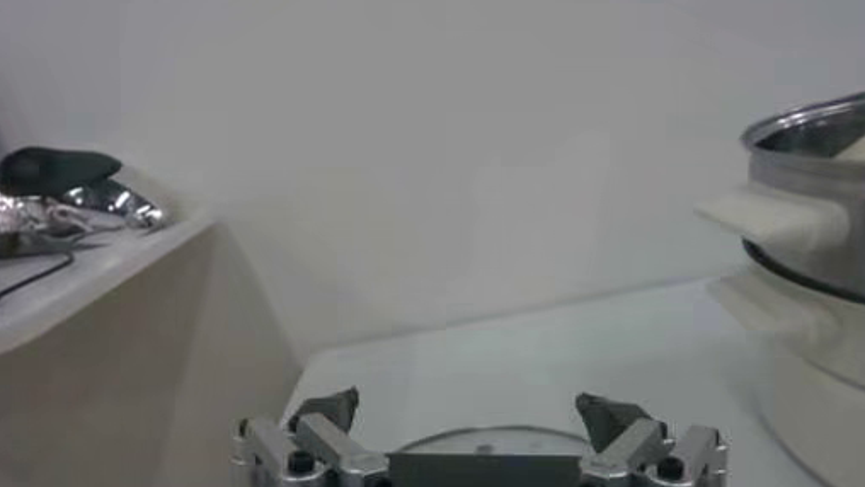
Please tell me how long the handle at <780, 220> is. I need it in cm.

~7.8 cm.

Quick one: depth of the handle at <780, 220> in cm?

~29.3 cm.

